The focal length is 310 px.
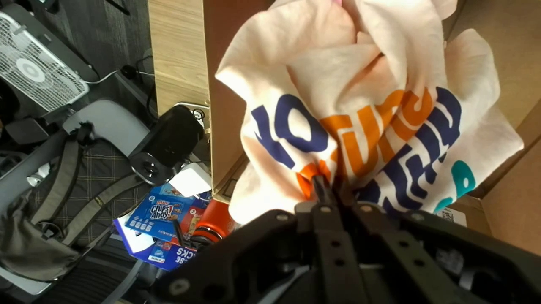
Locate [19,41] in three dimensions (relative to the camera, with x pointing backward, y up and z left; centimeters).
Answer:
(-168.4, 61.2, 137.1)

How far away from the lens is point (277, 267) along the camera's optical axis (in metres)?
0.12

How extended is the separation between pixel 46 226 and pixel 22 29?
3.522 feet

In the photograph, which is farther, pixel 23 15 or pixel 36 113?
pixel 36 113

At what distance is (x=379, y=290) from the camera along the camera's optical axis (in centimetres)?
8.6

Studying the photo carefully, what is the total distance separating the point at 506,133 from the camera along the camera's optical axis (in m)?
0.17

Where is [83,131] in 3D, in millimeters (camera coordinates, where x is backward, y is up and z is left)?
(-1273, 93, 775)

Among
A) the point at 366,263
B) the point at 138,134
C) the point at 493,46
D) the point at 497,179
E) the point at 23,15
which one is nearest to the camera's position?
the point at 366,263

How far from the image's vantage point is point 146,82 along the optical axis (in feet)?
5.88

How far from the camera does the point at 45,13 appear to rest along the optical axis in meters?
1.69

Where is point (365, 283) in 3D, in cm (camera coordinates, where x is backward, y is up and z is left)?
(-8.4, -3.5, -2.5)

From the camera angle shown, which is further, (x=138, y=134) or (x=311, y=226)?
(x=138, y=134)

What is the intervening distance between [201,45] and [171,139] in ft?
0.72

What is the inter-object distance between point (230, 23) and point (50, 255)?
1383mm

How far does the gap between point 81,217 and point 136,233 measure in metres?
0.67

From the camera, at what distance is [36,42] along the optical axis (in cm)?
165.4

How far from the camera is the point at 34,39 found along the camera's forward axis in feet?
5.39

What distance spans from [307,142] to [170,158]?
589mm

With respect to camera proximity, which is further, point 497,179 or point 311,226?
point 497,179

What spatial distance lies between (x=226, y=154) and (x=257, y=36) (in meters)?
0.31

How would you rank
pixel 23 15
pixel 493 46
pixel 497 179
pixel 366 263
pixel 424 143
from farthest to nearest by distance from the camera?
pixel 23 15 > pixel 497 179 > pixel 493 46 > pixel 424 143 > pixel 366 263

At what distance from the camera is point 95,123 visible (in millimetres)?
1256

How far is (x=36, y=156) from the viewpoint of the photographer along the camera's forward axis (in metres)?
1.27
